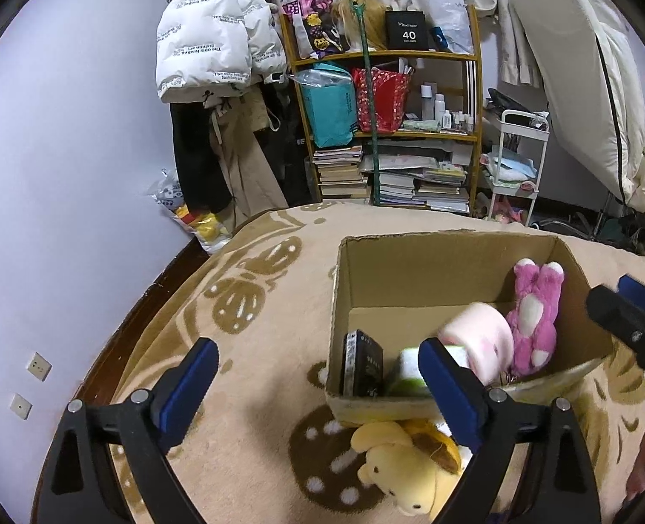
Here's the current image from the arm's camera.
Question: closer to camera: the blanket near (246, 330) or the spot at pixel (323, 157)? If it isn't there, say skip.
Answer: The blanket near (246, 330).

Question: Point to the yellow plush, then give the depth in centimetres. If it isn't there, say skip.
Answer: (408, 467), 13.6 centimeters

